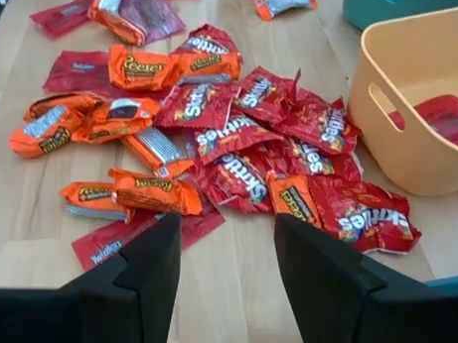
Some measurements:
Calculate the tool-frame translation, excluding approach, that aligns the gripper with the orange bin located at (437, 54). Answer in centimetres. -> 21.8 centimetres right, 4.9 centimetres up
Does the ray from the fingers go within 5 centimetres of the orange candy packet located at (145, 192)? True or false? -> false
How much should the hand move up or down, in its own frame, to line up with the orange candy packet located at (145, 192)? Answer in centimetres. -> 5.0 centimetres down
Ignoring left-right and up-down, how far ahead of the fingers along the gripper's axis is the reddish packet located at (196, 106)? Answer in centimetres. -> 20.1 centimetres
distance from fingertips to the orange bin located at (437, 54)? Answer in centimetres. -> 32.1 centimetres
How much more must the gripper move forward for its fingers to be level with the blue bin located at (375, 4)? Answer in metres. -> 0.291 metres
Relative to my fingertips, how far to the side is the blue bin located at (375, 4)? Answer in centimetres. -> 17.9 centimetres right
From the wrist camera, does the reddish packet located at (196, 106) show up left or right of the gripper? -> left
